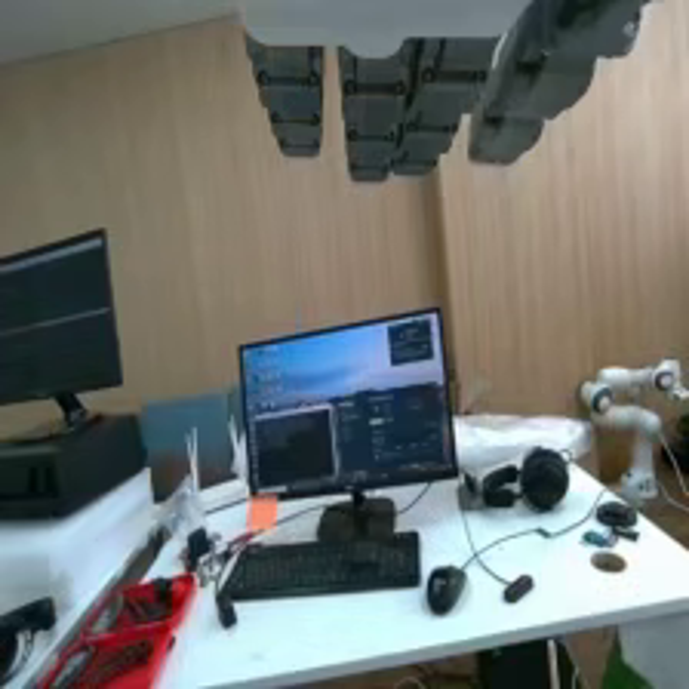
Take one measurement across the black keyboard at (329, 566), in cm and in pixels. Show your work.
Actual size ≈ 44.4 cm
Edges: (230, 575), (420, 559)
Size in pixels = sqrt((420 - 230)^2 + (575 - 559)^2) = 191 px
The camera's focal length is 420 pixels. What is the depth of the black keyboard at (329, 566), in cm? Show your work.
Distance from the camera = focal length * actual size / size in pixels = 420 * 44.4 / 191 = 97.6 cm
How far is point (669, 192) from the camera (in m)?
2.67
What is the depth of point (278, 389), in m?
1.14
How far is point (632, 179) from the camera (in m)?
2.65
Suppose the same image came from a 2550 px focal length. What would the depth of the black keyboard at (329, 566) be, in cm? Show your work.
Distance from the camera = focal length * actual size / size in pixels = 2550 * 44.4 / 191 = 592.8 cm
